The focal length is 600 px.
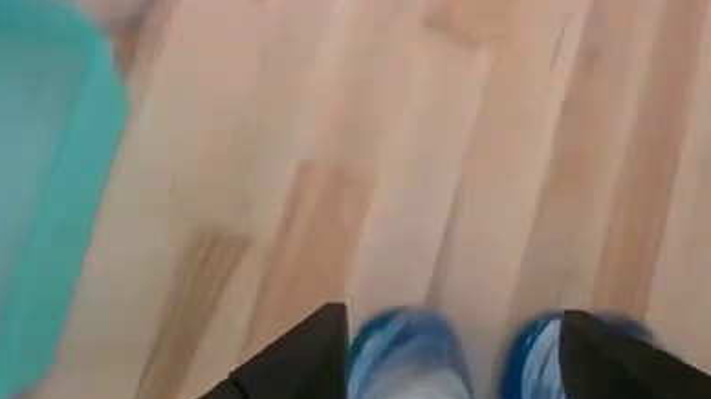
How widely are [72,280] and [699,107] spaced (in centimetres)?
38.1

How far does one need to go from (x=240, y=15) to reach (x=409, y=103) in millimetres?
108

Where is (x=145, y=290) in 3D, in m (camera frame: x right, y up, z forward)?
(-0.111, -0.049, 0.324)

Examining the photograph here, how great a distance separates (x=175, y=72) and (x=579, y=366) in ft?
0.989

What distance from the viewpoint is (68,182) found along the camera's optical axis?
0.963ft

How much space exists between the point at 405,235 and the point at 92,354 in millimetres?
178

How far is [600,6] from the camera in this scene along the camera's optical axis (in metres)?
0.366

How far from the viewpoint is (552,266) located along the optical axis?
340 millimetres

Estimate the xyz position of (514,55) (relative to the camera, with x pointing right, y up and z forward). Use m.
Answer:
(0.097, 0.087, 0.357)

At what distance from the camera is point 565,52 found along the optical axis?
1.180 ft

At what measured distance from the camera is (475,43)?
1.170 ft

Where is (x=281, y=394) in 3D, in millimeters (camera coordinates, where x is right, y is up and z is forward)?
(-9, -23, 70)

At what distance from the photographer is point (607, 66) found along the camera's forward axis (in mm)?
360

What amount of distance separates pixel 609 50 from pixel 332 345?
0.339 metres

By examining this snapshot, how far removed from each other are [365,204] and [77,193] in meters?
0.146

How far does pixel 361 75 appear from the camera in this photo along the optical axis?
34.9 cm

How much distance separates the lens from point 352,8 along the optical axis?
35.4cm

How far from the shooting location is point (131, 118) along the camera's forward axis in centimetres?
33.7
